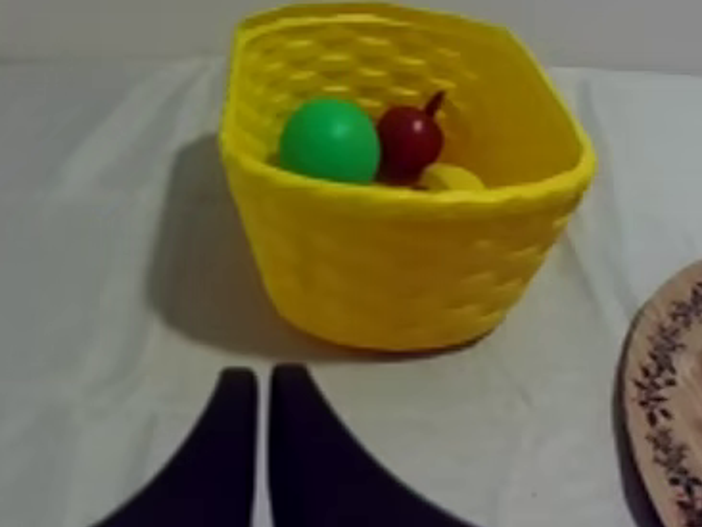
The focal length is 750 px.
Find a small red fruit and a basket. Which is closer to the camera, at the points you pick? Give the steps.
Small red fruit: at (407, 138), depth ≈ 48.8 cm
Basket: at (407, 267), depth ≈ 33.9 cm
Depths: 33.9 < 48.8
Closer: basket
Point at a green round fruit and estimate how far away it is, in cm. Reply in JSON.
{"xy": [330, 142], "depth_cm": 46.0}
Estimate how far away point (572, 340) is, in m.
0.38
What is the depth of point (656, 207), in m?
0.47
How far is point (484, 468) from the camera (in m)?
0.32
